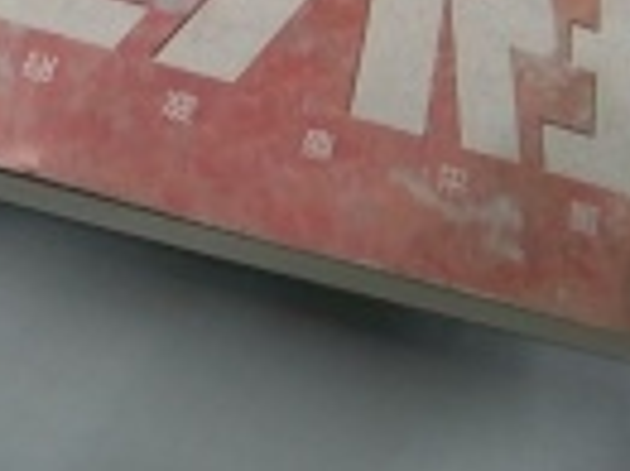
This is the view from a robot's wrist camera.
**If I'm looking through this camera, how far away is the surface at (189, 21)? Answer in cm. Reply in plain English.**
Seen from the camera, the surface at (189, 21) lies at a depth of 9.4cm.

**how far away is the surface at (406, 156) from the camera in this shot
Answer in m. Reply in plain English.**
The distance from the camera to the surface at (406, 156) is 0.097m.

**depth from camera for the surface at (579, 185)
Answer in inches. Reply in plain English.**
The surface at (579, 185) appears at a camera distance of 4.0in.

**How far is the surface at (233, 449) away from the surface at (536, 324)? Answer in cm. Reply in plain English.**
The distance of the surface at (233, 449) from the surface at (536, 324) is about 3.2cm.

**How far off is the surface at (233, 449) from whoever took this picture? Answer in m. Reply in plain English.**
Along the camera's viewing axis, the surface at (233, 449) is 0.107m out.

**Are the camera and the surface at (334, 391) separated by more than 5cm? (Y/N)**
Y

